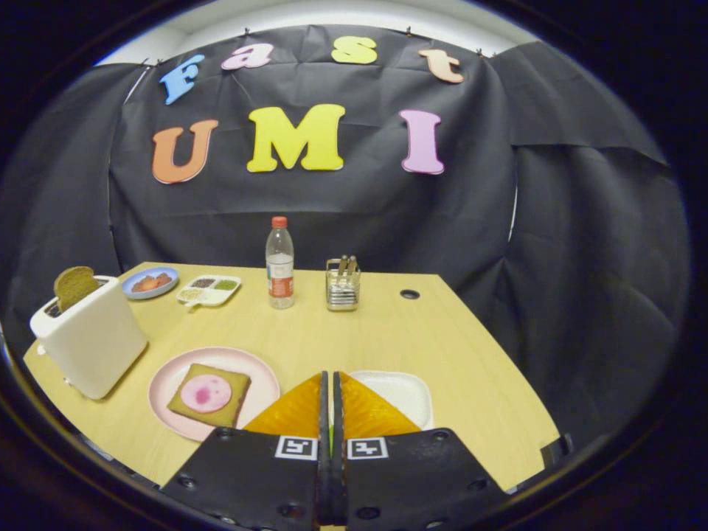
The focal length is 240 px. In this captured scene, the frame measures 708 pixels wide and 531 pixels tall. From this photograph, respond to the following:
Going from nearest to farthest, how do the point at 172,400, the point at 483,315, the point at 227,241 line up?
the point at 172,400
the point at 227,241
the point at 483,315

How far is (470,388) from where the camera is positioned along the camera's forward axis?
29.8cm

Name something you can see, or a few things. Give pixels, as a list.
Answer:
- slice [75, 286]

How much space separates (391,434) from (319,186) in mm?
829

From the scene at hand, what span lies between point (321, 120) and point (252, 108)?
282mm

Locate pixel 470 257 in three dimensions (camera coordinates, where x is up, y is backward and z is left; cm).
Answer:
(4.1, -87.6, -47.1)

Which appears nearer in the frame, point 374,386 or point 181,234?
point 374,386

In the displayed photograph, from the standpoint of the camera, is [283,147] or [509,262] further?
[509,262]

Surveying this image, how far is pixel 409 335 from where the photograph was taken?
446mm

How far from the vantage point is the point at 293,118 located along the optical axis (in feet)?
2.23

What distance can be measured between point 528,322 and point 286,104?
50.09 inches

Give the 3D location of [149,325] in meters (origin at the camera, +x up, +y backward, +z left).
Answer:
(-0.155, -0.367, 0.461)

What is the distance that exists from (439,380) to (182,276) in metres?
0.78

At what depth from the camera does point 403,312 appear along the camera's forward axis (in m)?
0.53

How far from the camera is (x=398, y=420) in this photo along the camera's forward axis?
0.08 metres

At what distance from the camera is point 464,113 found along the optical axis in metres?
0.67

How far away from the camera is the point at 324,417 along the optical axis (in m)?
0.09

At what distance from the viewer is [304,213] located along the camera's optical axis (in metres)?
0.81
